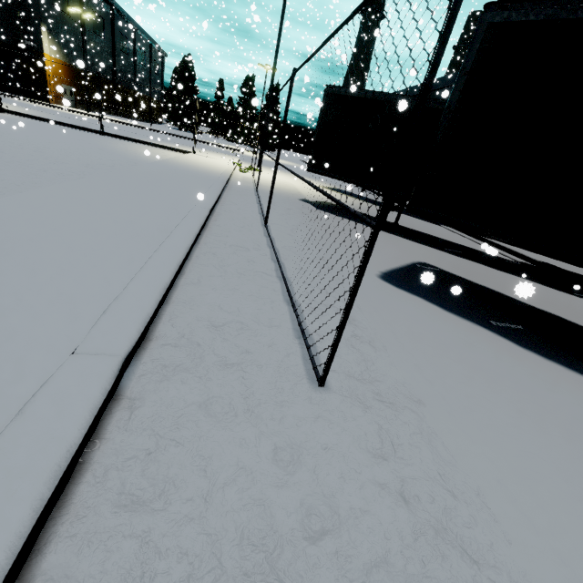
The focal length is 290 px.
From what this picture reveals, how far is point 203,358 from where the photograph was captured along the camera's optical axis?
8.21 feet

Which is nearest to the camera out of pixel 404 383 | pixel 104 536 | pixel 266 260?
pixel 104 536

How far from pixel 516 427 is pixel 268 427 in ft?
8.00

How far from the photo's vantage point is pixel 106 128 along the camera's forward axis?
20.2m

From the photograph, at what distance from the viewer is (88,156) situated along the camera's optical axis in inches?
396

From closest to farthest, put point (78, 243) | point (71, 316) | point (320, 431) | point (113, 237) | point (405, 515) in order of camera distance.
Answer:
1. point (405, 515)
2. point (320, 431)
3. point (71, 316)
4. point (78, 243)
5. point (113, 237)

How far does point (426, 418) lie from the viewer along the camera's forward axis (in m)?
2.62

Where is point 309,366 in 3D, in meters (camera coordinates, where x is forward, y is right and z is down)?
(2.71, 0.17, 0.70)

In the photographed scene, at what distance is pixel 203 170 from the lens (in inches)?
476

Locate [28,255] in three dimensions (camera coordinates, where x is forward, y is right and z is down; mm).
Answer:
(3072, -2770, -379)

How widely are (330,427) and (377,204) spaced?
17.9m

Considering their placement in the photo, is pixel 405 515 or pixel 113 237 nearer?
pixel 405 515

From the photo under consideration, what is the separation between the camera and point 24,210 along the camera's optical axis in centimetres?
411

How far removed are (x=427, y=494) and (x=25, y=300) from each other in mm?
3365

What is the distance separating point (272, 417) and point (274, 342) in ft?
2.96

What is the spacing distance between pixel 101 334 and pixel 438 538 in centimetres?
258

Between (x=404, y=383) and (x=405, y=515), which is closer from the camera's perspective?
(x=405, y=515)

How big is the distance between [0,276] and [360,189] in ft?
89.0

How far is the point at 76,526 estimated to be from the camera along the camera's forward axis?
1.34 m

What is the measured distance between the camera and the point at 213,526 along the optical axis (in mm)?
1456

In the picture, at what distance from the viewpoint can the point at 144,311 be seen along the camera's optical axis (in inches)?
102

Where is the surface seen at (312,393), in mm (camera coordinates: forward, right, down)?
(2387, 175, 839)

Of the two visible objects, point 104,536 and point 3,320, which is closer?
point 104,536
